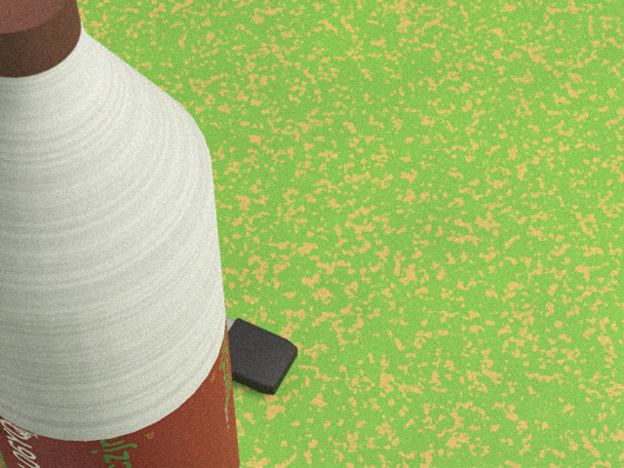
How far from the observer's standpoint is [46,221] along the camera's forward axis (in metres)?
0.354

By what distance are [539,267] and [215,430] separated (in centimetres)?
23.0

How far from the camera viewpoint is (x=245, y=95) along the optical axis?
71.2 centimetres

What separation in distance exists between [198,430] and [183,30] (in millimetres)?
328

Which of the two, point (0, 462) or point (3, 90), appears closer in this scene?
point (3, 90)

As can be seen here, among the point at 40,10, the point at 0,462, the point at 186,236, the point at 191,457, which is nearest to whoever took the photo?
the point at 40,10

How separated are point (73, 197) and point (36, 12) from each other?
0.053 metres

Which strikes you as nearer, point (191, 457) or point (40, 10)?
point (40, 10)

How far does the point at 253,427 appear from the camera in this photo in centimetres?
60.5

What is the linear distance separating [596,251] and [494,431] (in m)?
0.111

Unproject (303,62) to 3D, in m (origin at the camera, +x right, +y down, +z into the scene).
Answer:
(-0.004, -0.090, 0.724)

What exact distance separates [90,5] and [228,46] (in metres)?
0.082

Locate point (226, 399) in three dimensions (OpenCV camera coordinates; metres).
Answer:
(-0.030, 0.058, 0.481)

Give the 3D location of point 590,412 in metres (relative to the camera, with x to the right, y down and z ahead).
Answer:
(0.124, 0.080, 0.609)

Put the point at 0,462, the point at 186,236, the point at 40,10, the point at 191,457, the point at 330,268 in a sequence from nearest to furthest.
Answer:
the point at 40,10 < the point at 186,236 < the point at 191,457 < the point at 0,462 < the point at 330,268

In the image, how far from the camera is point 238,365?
2.006 ft

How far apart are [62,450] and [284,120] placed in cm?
30.1

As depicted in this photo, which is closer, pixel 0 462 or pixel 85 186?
pixel 85 186

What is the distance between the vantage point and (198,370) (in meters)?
0.434

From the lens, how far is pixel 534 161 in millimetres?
688

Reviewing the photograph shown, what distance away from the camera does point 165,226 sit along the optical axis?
372 millimetres

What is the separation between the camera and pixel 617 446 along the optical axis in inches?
23.63

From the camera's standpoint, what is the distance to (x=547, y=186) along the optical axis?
2.228 ft
